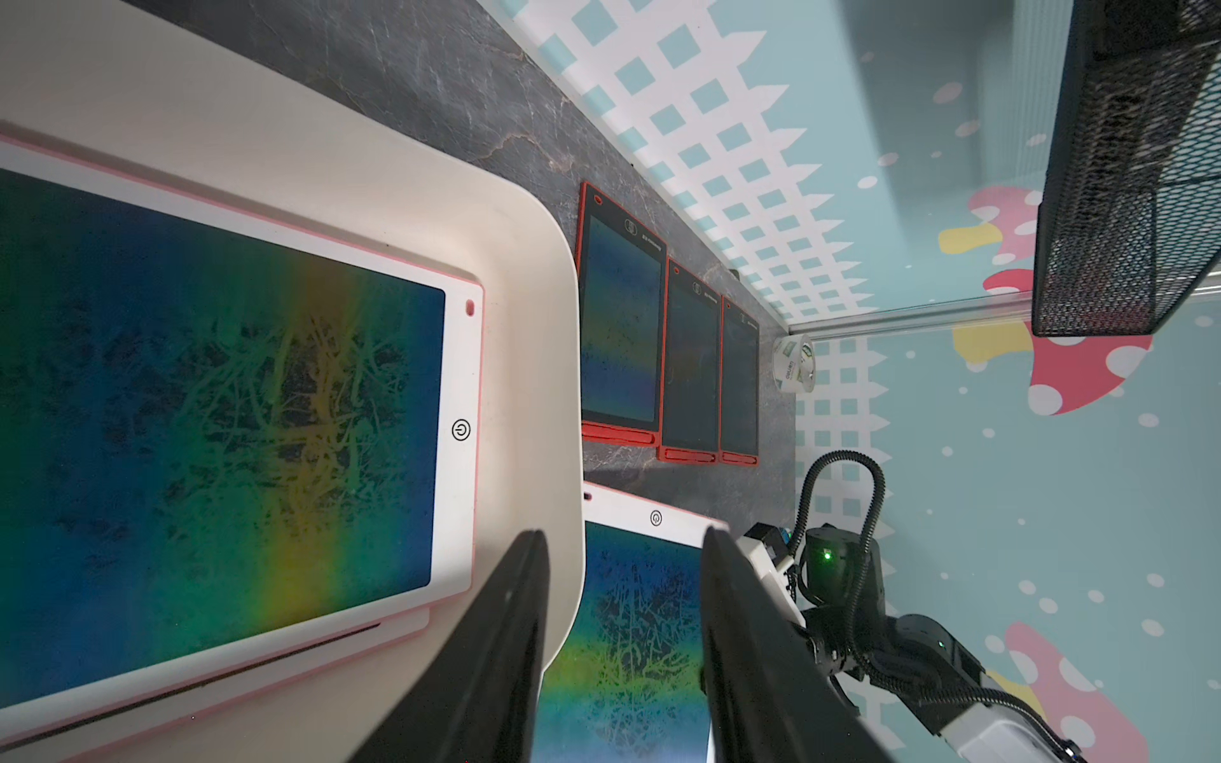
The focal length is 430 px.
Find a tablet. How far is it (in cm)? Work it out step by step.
Pixel: (620, 250)
Opposite edges: (612, 443), (622, 208)
Span in pixels = √((622 − 612)² + (443 − 208)²) = 235 px
Real span ≈ 24.0 cm
Depth = focal length × real span ÷ span in pixels = 430 × 24.0 ÷ 235 = 43.9 cm
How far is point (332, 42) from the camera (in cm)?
24.9
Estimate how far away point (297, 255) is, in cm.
21.3
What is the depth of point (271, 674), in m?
0.194
